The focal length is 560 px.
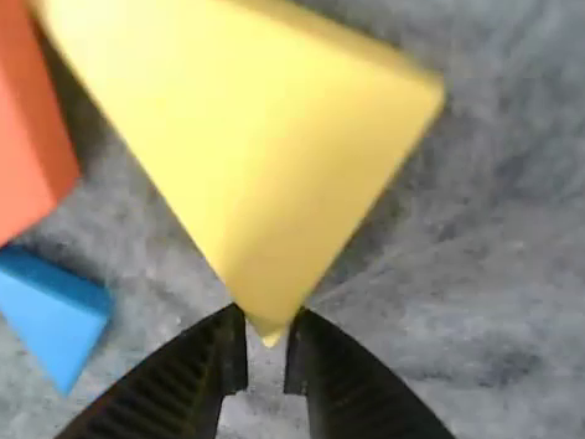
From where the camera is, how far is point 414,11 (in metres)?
0.089

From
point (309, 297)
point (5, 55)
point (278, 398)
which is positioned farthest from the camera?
point (278, 398)

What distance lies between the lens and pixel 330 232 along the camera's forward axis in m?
0.107

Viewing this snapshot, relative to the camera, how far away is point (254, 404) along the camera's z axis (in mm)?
161

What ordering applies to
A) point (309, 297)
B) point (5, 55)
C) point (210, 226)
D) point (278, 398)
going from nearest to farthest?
point (5, 55) → point (210, 226) → point (309, 297) → point (278, 398)

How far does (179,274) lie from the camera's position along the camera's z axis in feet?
0.428

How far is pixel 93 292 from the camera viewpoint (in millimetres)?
132

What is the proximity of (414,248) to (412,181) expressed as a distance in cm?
1.7

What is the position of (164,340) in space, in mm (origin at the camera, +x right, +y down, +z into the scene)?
(-34, 32, 146)

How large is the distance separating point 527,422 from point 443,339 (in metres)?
0.041

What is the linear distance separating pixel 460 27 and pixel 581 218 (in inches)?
1.85

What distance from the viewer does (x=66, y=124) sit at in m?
0.108

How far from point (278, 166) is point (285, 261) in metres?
0.022

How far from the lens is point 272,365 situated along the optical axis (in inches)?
5.85

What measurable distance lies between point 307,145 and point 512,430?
109 millimetres

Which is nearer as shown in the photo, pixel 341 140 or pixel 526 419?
pixel 341 140

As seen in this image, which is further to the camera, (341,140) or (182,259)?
(182,259)

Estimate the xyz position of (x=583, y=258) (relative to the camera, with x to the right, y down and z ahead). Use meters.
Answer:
(0.059, 0.008, 0.117)

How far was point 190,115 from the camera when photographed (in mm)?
96

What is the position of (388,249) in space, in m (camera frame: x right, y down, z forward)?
(0.020, 0.006, 0.120)

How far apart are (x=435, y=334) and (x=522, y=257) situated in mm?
29

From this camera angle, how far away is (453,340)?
13.6cm
